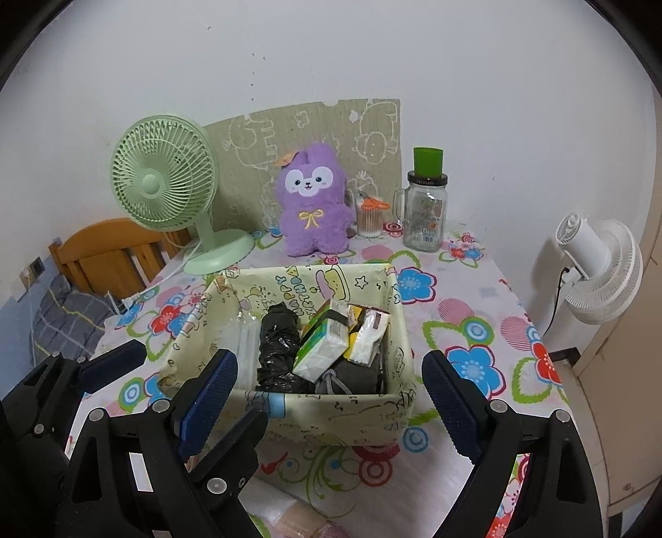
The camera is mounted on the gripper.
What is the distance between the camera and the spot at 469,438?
0.06m

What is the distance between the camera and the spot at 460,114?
0.40m

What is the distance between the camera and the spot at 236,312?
0.29m

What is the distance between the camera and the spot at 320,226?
0.44m

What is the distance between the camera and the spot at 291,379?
0.21m

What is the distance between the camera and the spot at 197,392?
0.08m

